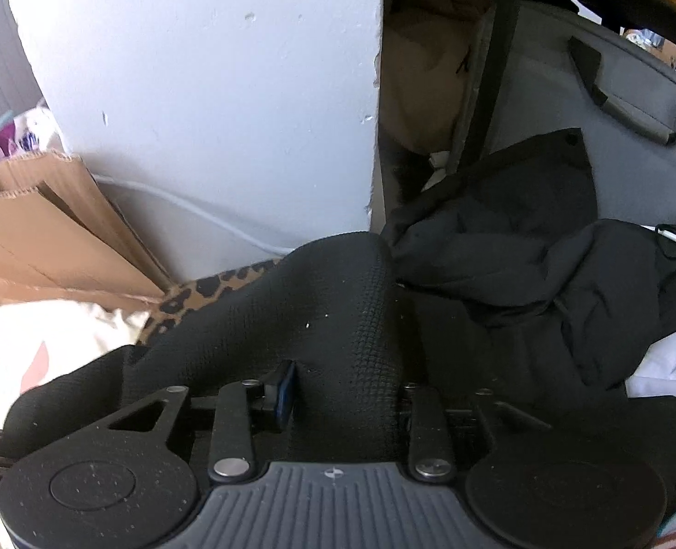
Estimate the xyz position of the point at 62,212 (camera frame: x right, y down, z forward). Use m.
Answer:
(-0.218, -0.051, 0.200)

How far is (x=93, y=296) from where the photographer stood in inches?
12.01

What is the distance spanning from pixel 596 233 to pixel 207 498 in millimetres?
271

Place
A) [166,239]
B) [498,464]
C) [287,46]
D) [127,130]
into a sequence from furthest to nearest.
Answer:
[166,239] > [127,130] > [287,46] > [498,464]

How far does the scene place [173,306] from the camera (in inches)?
9.23

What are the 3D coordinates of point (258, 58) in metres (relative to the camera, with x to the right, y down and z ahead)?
(-0.044, -0.120, 0.157)

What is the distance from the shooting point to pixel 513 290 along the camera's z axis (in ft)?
0.681

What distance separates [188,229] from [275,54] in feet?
0.527

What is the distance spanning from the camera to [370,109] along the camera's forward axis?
7.38 inches

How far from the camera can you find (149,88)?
16.2 centimetres

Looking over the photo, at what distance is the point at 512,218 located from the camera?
0.813ft

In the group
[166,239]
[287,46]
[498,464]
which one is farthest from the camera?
[166,239]

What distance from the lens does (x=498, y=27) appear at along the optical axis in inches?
8.86

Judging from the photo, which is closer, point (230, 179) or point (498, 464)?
point (498, 464)

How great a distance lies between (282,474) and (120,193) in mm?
257

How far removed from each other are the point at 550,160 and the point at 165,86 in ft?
1.061

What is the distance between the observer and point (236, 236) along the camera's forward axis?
0.267 meters

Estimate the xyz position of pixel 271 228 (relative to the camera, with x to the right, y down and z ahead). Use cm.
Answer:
(-5.3, -3.6, 26.3)

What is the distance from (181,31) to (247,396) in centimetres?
18.5

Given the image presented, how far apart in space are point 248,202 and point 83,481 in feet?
0.733

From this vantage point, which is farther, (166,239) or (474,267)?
(166,239)

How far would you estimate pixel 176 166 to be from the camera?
0.212 metres

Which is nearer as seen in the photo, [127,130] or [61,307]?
[127,130]
